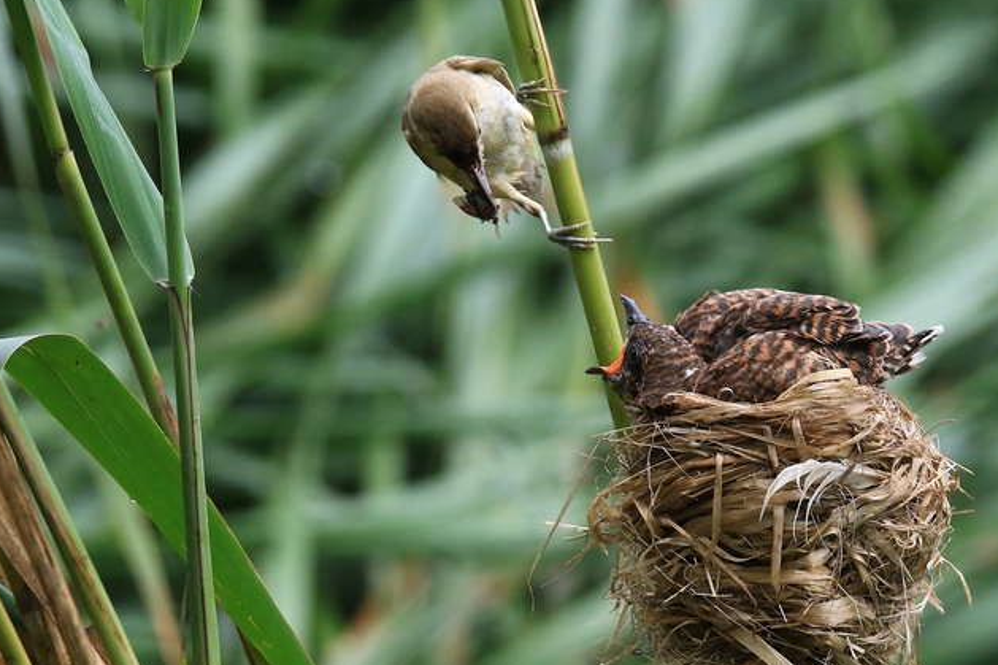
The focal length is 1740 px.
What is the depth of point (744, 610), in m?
0.49
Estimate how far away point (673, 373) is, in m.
0.56
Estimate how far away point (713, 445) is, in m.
0.53
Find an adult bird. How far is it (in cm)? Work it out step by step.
Position in the image: (481, 140)
Edges: (429, 70), (573, 248)
Apparent size = sqrt((573 - 429)^2 + (248 - 70)^2) = 229 px
Real size: about 6.7 cm
Depth = focal length * real size / apparent size = 1740 * 6.7 / 229 = 50.9 cm
